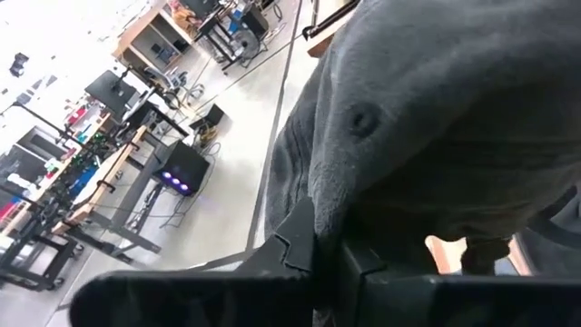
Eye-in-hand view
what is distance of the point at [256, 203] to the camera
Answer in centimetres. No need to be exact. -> 250 cm
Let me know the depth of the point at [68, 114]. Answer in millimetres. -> 3926 mm
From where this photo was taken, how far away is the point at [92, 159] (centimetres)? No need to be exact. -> 339 cm
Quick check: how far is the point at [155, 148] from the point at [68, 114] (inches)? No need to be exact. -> 59 in
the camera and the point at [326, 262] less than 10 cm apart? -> yes
